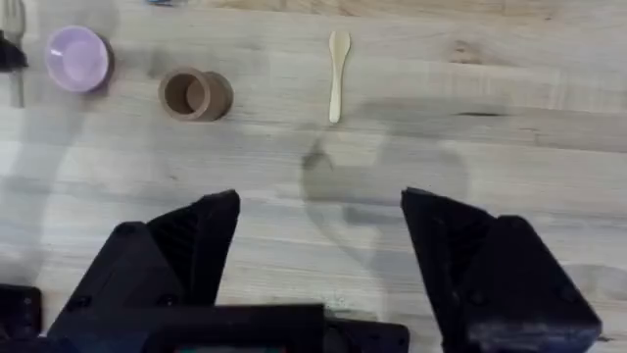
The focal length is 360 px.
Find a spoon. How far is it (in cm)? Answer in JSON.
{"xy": [337, 73], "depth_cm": 43.1}
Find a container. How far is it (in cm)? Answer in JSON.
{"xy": [194, 95], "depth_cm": 44.4}
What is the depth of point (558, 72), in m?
0.421
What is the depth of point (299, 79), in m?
0.437
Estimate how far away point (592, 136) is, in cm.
42.8
